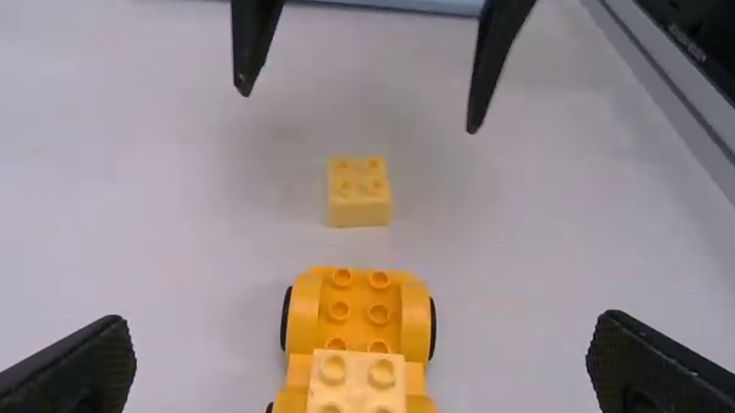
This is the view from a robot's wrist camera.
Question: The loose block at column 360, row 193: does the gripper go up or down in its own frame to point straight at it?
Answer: down

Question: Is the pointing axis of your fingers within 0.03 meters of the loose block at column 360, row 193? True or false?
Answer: False.

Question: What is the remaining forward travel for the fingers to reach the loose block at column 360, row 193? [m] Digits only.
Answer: 0.147

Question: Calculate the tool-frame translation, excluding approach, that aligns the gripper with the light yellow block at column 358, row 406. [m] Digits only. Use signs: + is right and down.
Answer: (-0.001, 0.061)

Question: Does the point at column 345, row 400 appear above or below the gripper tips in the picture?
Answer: Below.

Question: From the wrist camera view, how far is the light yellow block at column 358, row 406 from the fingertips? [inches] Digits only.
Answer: 2.7

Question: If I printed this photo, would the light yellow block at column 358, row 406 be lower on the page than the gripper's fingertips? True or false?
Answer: True.

